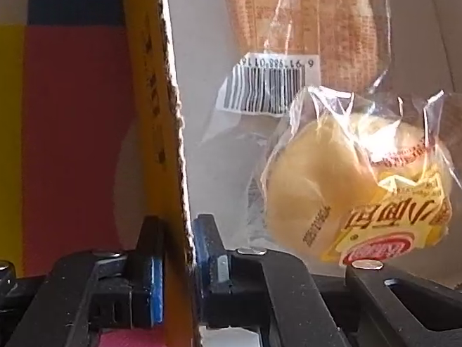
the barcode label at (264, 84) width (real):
0.027m
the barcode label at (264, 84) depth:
0.171m
